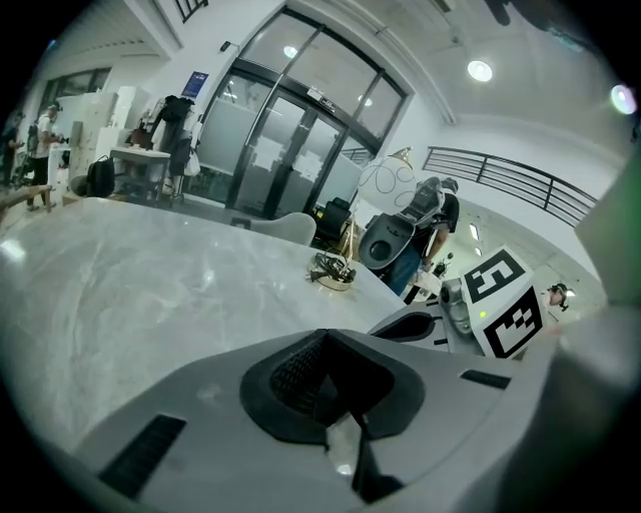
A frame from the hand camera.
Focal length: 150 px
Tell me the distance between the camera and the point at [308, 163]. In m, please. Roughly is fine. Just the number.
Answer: 2.7
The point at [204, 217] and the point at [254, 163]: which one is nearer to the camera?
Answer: point at [204, 217]
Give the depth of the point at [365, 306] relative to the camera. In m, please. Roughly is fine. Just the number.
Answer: 0.4
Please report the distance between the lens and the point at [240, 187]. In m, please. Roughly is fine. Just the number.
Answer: 2.5
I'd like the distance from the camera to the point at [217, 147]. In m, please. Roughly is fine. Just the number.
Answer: 2.0
